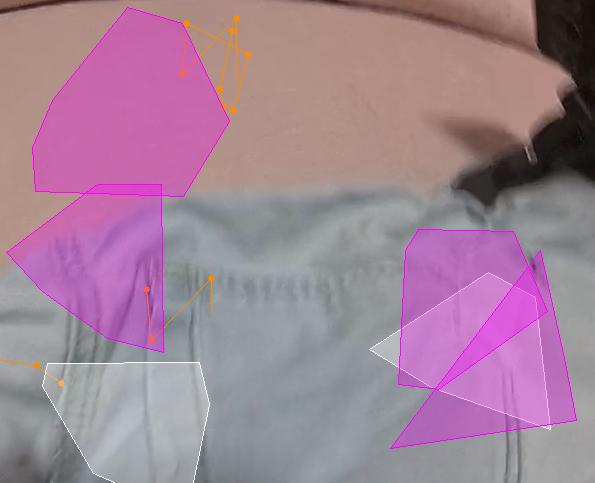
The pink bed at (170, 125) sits 23 centimeters from the camera.
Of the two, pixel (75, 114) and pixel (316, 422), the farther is pixel (75, 114).
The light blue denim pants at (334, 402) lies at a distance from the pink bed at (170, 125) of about 15 centimeters.
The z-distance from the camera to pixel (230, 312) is 14 centimeters.
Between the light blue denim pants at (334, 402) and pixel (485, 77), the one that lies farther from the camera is pixel (485, 77).
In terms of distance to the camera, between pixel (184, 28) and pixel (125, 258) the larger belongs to pixel (184, 28).
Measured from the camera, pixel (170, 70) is 27 centimeters away.
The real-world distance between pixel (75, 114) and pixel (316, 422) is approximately 18 centimeters.
